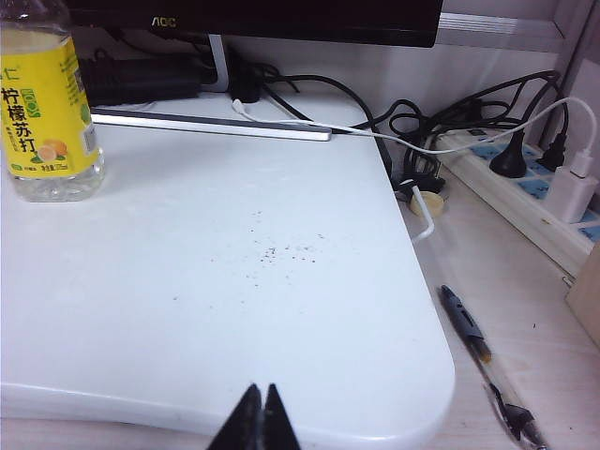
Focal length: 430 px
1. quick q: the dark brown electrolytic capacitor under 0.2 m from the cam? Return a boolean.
no dark brown electrolytic capacitor in this image
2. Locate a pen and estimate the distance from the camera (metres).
(483,361), 0.28 m
